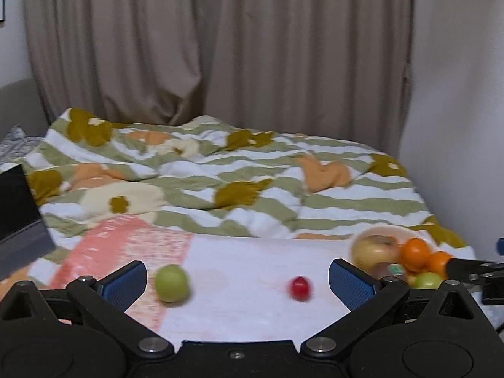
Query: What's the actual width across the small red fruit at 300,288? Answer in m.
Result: 0.033 m
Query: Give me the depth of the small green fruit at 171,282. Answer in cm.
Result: 35.4 cm
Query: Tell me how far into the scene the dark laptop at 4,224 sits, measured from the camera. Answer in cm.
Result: 69.9 cm
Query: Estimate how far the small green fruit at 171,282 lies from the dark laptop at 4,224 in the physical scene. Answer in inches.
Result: 30.2 in
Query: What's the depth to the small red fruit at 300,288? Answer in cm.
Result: 37.2 cm
